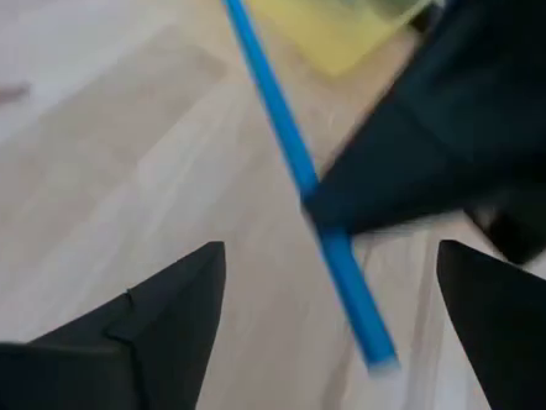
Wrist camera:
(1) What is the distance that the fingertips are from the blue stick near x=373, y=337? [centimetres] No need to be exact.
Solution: 3 cm
